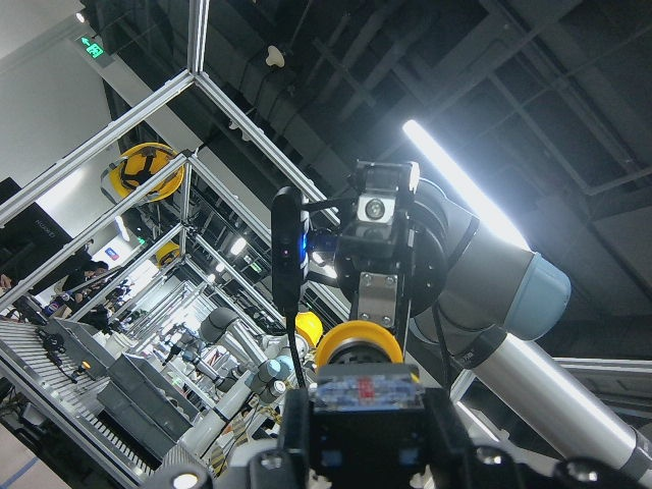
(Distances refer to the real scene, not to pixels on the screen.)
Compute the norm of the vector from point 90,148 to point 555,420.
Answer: 1.178 m
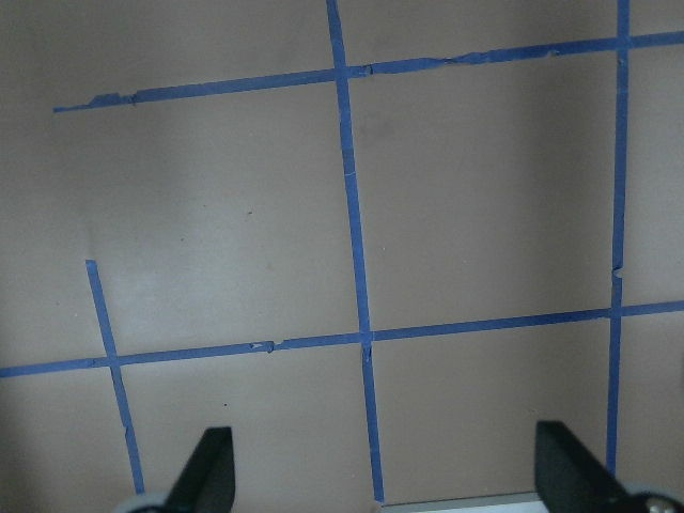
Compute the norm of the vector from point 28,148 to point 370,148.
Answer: 0.302 m
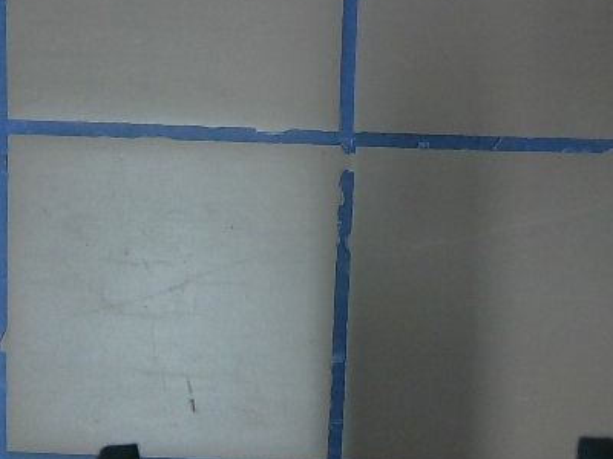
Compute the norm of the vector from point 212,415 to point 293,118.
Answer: 0.220 m
